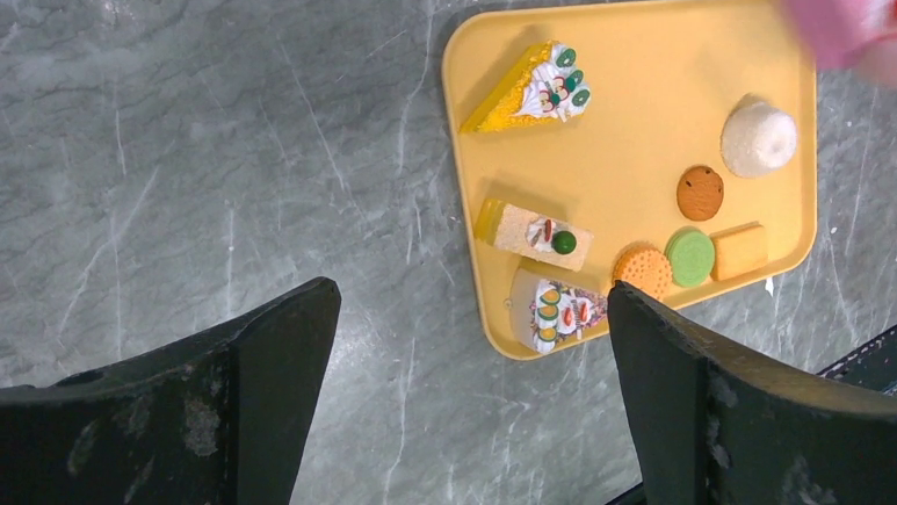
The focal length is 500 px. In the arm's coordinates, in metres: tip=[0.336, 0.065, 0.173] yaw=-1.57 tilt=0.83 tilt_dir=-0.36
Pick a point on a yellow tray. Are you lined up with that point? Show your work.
Yellow tray: at (674, 55)
Spot straight below the gripper: (384, 226)
Offset right in the picture: about 0.207 m
Offset up in the picture: about 0.118 m
Picture right, in the arm's axes = (cos(yaw), sin(yaw)) = (cos(-1.57), sin(-1.57)) = (0.001, -1.000)
Picture up, in the arm's axes = (-sin(yaw), cos(yaw)) = (1.000, 0.001)
Move = offset right * picture right + offset up * picture up = 0.207 * (0.001, -1.000) + 0.118 * (1.000, 0.001) = (0.118, -0.207) m
New position = tip + move = (0.336, 0.065) + (0.118, -0.207) = (0.454, -0.142) m
Length of the move = sqrt(0.118^2 + (-0.207)^2) = 0.238 m
Lined up (within 0.02 m)? 0.238 >= 0.02, so no
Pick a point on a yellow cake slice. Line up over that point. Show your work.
Yellow cake slice: at (541, 93)
Spot straight below the gripper: (384, 226)
Offset right in the picture: about 0.082 m
Offset up in the picture: about 0.078 m
Picture right, in the arm's axes = (cos(yaw), sin(yaw)) = (cos(-1.57), sin(-1.57)) = (0.001, -1.000)
Picture up, in the arm's axes = (-sin(yaw), cos(yaw)) = (1.000, 0.001)
Move = offset right * picture right + offset up * picture up = 0.082 * (0.001, -1.000) + 0.078 * (1.000, 0.001) = (0.078, -0.082) m
New position = tip + move = (0.336, 0.065) + (0.078, -0.082) = (0.414, -0.017) m
Length of the move = sqrt(0.078^2 + (-0.082)^2) = 0.113 m
Lined up before moving (within 0.02 m)? 0.113 >= 0.02, so no
